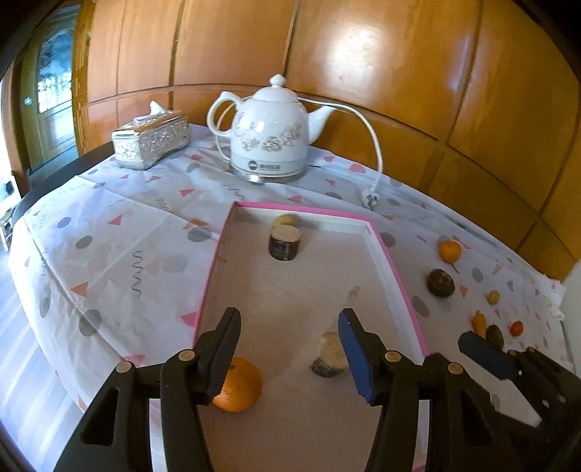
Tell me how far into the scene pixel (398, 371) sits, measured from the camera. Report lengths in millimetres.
About 63 millimetres.
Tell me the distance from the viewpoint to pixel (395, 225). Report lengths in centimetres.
About 32.9 centimetres.
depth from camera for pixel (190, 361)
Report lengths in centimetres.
About 7.0 centimetres.
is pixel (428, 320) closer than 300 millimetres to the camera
Yes.
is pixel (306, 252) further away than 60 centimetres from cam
No.
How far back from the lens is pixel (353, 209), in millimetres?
About 327 millimetres.
